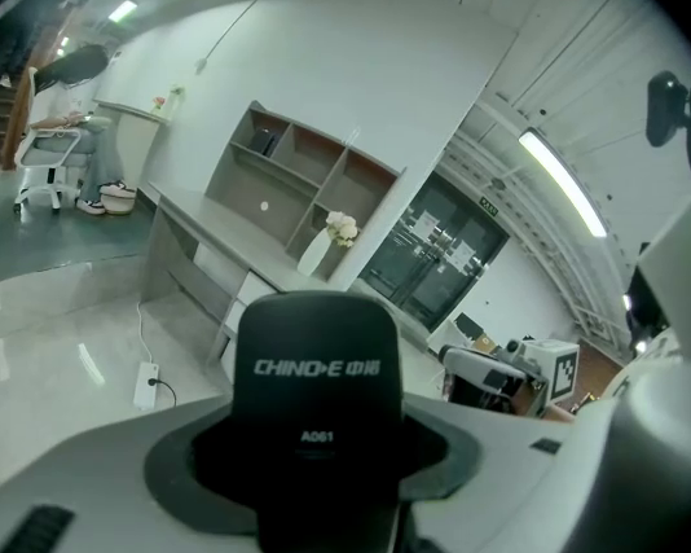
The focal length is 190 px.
I need the actual distance from the telephone near [315, 407] to the point at [386, 263], not the on-screen one. Say it as you would aloud.
Answer: three hundred seventy-six centimetres
I need the actual distance from the point at [361, 387] to the point at [412, 325], not the on-screen one. Say it as you would aloud.
Answer: three hundred ninety-eight centimetres
I need the actual distance from the point at [158, 210] to the point at [405, 307], not the on-screen one. Say it as you would aloud.
Answer: three hundred ninety-one centimetres
I need the actual distance from the point at [447, 312] to the point at [185, 284], not the on-screen one. Say it as you would aloud.
Answer: four hundred seven centimetres
Is the telephone near [315, 407] more distant from the camera than 10 centimetres? Answer yes or no.
Answer: no
Report the depth value at the point at [405, 307]. Say it as you would aloud.
Answer: three hundred eighty-four centimetres
What distance is the point at [158, 210] from the camera at? Say it as you would aloud.
Answer: sixty-seven centimetres
